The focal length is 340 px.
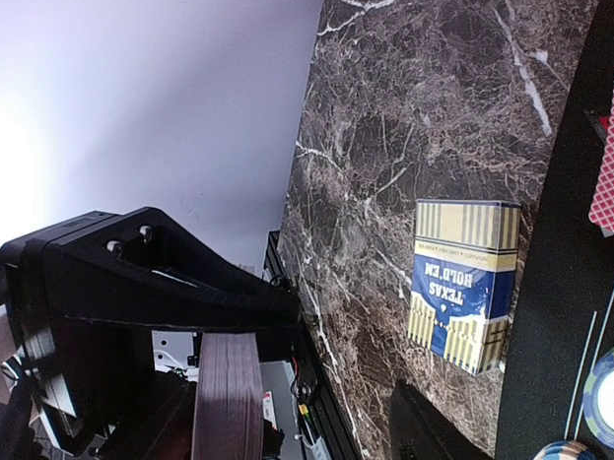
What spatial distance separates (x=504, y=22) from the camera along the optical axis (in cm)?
14.4

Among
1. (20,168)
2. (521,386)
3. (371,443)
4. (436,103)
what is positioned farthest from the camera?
(20,168)

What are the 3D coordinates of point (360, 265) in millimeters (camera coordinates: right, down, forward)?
(49, 33, 309)

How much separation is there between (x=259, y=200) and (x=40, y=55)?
1.428ft

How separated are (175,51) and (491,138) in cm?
42.6

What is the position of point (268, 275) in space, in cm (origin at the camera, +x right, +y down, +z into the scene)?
(-7.2, 8.6, 63.1)

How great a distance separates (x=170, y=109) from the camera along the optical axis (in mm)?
448

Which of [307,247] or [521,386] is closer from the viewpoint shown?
[521,386]

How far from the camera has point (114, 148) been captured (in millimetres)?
449

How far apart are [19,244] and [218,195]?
0.48m

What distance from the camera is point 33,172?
41.6cm

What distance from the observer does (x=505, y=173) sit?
15.9 cm

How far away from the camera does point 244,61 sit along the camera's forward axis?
0.44m

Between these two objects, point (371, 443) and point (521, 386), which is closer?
point (521, 386)

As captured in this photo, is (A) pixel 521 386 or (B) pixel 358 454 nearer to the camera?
(A) pixel 521 386

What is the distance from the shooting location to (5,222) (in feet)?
1.42

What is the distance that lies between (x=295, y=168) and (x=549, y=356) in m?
0.41

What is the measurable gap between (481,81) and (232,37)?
376 mm

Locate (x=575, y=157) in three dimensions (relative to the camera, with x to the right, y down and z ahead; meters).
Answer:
(0.120, -0.033, 0.116)

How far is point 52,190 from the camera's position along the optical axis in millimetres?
443

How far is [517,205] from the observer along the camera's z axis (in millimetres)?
148

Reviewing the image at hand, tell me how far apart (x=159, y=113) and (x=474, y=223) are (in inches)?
17.73

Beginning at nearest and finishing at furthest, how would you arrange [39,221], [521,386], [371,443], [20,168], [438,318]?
[521,386], [438,318], [371,443], [20,168], [39,221]
